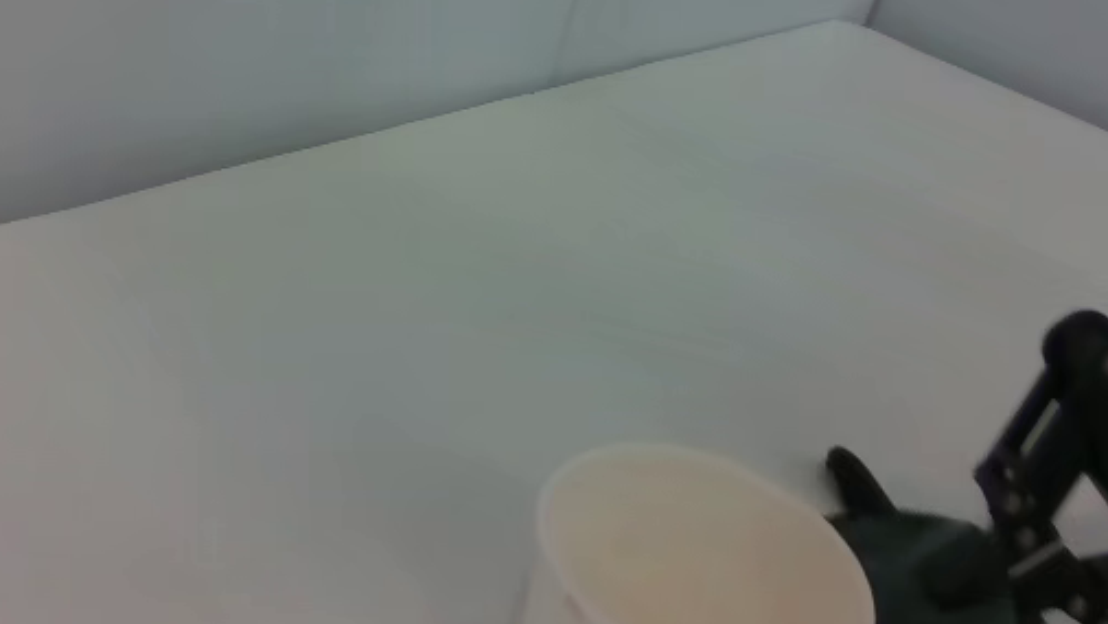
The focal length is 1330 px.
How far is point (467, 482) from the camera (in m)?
0.418
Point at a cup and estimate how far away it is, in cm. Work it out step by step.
Pixel: (695, 603)
Edge pixels: (528, 587), (868, 587)
Span in pixels = 868 − 528 = 340 px
Real span ≈ 7.4 cm
Depth = focal length × real span ÷ span in pixels = 1330 × 7.4 ÷ 340 = 28.9 cm
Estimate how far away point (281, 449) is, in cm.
41.1
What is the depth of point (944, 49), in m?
0.944
